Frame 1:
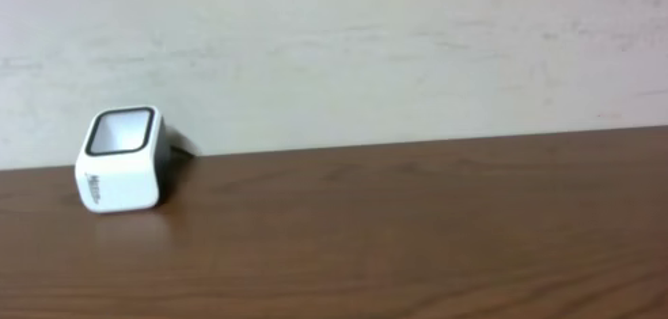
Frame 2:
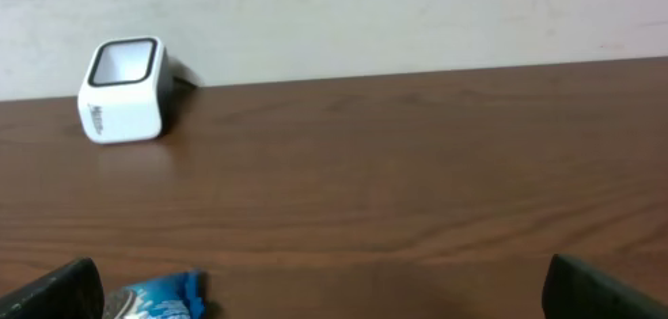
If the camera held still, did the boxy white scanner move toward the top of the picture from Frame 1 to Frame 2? Yes.
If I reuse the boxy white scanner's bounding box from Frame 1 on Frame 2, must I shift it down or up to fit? Up.
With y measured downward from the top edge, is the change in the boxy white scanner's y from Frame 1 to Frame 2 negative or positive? Negative.
